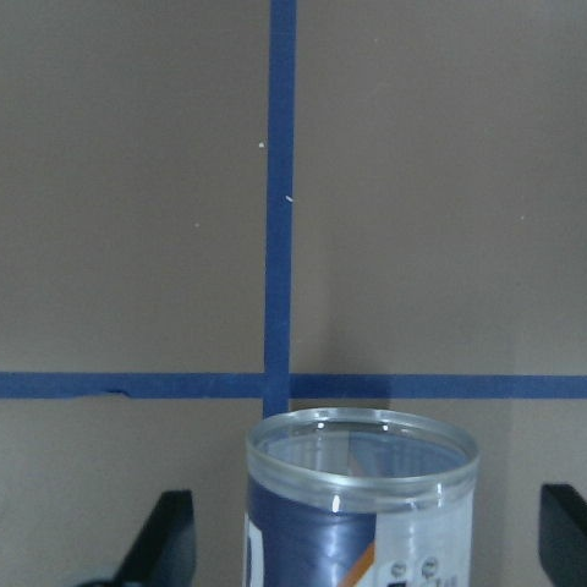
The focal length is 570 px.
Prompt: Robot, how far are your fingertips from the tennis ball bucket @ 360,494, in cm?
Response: ~1.0 cm

